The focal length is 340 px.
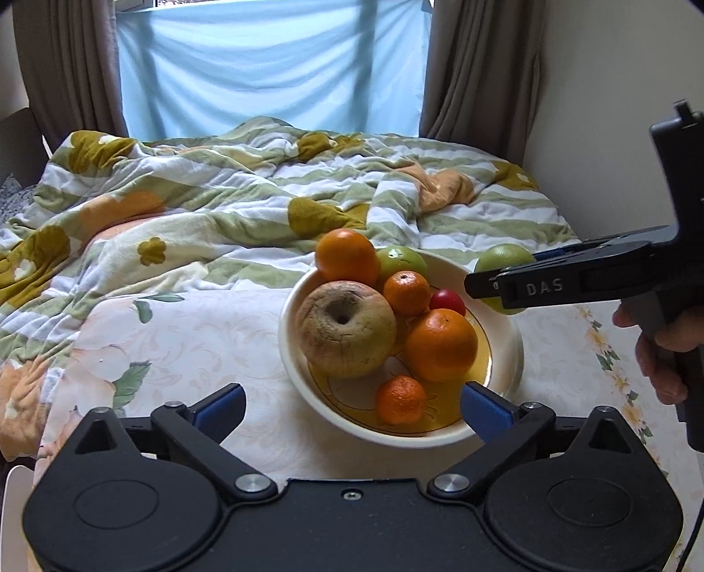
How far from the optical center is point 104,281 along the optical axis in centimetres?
53.6

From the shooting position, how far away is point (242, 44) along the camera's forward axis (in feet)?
3.379

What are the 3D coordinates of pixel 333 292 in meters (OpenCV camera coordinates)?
(-0.013, 0.005, 0.232)

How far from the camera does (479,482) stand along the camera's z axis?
58mm

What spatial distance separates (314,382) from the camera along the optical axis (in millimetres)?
238

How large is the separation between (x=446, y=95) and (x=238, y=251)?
3.421ft

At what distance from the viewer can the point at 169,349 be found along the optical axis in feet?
0.867

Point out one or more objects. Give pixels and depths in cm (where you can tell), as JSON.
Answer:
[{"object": "wrinkled tan apple", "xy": [345, 327], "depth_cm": 21.8}, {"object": "floral cloth", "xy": [193, 337], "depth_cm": 27.6}, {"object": "small red fruit", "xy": [447, 300]}]

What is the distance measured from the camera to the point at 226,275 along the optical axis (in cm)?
59.6

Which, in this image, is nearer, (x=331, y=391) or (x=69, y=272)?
(x=331, y=391)

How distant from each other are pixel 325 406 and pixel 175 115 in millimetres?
1475

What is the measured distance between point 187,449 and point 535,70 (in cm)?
142.8

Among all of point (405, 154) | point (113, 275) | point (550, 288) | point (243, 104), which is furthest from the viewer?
point (243, 104)

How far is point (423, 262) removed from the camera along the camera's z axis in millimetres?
299

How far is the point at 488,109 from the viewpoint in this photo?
115.6 cm

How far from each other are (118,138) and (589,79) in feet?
4.742

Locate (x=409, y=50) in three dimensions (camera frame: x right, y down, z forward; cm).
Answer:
(23.6, -97.9, 113.1)

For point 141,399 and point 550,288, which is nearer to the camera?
point 550,288
